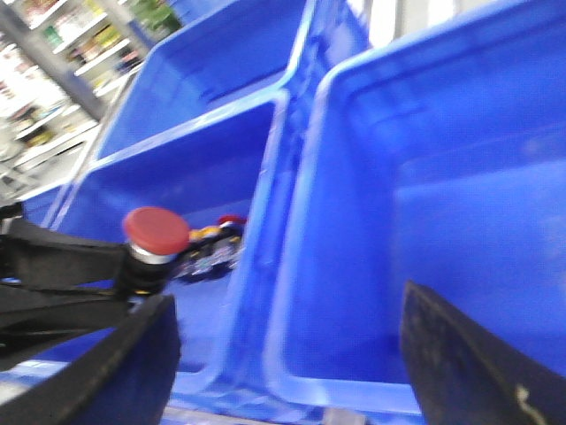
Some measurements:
The red button at (156, 229) is positioned to the gripper's left.
From the lens, the red button at (156, 229) is about 24.5 centimetres away.
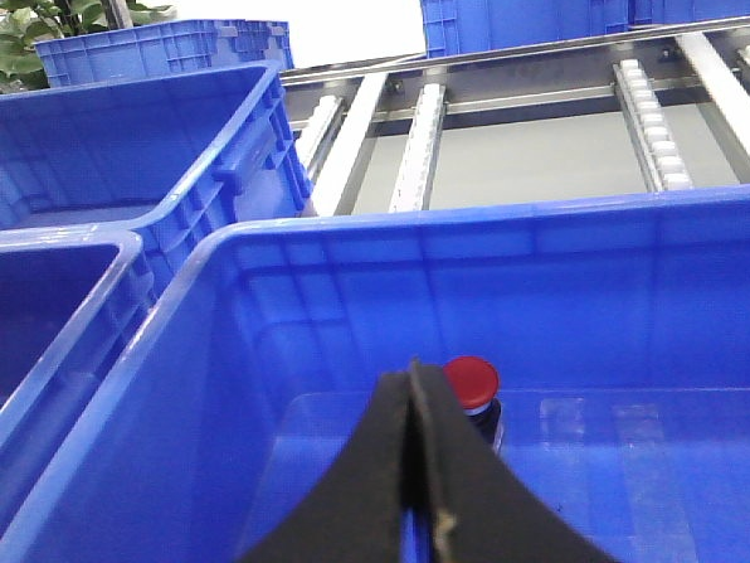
The blue box at (71, 343) is positioned to the gripper's left.
From the lens, the red button is about 38.5 centimetres away.
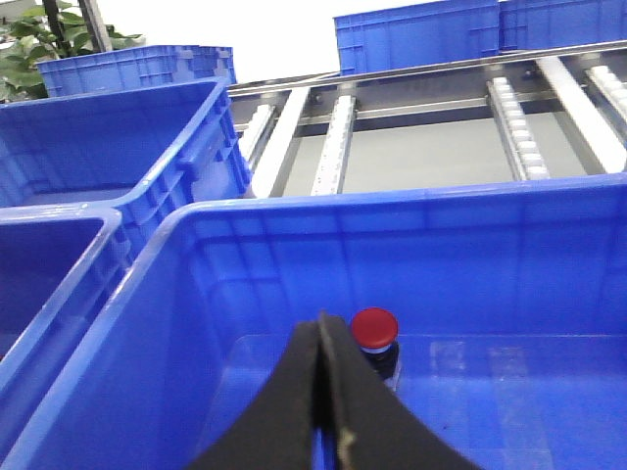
The red button is positioned to the gripper's right.
From the lens, the red button is about 38.3 centimetres away.
